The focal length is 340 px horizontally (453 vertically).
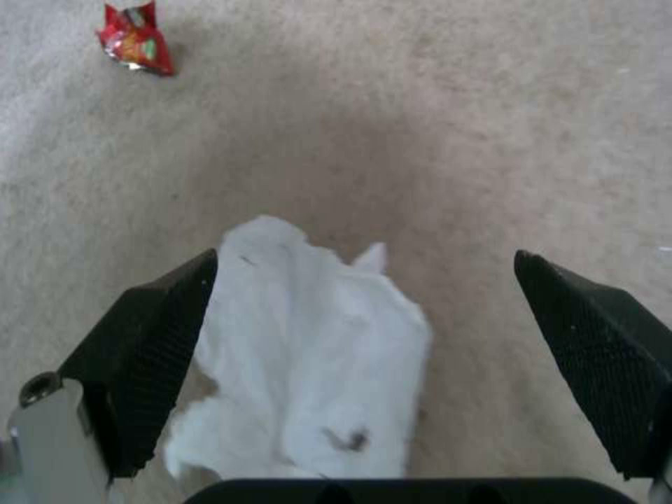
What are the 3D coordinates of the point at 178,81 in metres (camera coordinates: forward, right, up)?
(0.290, -0.136, 0.110)

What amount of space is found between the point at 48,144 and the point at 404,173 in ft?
0.922

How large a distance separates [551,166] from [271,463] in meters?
0.230

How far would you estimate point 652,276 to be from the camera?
197 millimetres

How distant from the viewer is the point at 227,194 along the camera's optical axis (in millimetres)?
239

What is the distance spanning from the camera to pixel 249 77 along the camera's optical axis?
0.941 feet

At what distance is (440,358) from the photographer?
182 millimetres

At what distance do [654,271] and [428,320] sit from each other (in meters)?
0.139

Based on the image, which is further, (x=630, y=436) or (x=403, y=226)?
(x=403, y=226)

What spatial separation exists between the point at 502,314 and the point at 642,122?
17.7cm

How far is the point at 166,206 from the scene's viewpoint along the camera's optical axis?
9.40 inches

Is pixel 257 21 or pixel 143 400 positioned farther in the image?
pixel 257 21

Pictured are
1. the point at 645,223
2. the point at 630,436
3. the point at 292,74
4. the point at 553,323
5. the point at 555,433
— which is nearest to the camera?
the point at 630,436

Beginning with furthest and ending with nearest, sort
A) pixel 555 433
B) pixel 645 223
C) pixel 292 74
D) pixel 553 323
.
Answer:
pixel 292 74 → pixel 645 223 → pixel 555 433 → pixel 553 323

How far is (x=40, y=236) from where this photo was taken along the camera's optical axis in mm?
235

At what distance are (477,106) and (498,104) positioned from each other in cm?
1.6

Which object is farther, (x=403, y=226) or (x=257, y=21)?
(x=257, y=21)

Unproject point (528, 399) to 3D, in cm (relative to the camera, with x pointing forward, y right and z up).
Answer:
(17.1, 9.7, -5.6)

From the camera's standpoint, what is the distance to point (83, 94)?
0.292 m

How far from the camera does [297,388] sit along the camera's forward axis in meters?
0.166

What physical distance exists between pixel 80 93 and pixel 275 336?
26.1cm

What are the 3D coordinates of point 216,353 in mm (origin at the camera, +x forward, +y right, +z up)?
(182, -64, -41)

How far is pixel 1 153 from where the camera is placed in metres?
0.269
